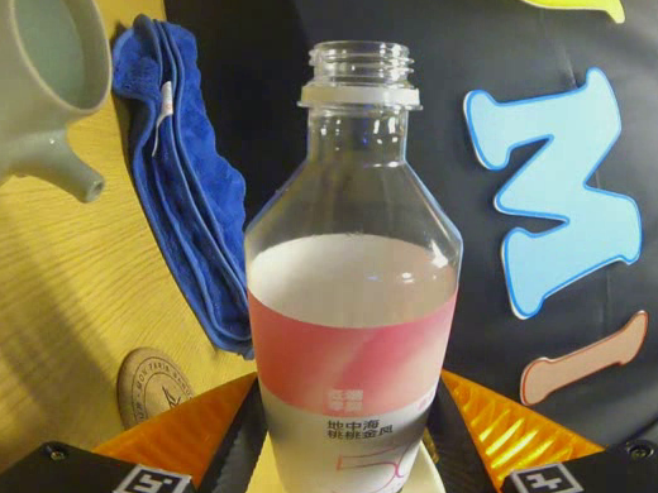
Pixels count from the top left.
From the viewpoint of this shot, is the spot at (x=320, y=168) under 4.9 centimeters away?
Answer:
No.
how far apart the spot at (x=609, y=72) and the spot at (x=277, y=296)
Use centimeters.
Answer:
63.6 centimeters.
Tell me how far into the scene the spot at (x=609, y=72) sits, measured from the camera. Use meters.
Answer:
0.448 meters.
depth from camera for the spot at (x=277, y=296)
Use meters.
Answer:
0.091 meters.
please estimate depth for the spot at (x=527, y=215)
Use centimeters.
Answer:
47.9 centimeters.
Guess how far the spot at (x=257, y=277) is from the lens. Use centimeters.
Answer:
9.5 centimeters.
